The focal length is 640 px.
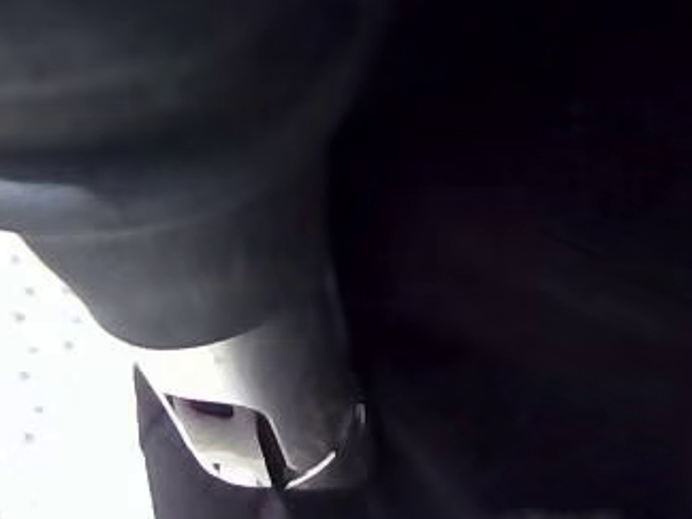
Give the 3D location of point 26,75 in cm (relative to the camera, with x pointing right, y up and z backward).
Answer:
(-2.8, 1.6, -5.8)

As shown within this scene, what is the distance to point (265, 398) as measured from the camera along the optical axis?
3.17 inches

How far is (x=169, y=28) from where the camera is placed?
59 millimetres

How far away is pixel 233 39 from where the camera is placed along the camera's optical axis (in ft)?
0.20

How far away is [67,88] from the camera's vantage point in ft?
0.20

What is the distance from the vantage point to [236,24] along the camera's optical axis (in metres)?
0.06

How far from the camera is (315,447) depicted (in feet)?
0.30

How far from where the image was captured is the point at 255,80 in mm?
66

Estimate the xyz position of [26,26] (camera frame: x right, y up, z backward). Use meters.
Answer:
(-0.027, 0.020, -0.056)

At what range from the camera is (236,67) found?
64mm

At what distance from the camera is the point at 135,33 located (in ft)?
0.19

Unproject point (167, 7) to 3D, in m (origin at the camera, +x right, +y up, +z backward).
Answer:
(-0.016, 0.023, -0.058)
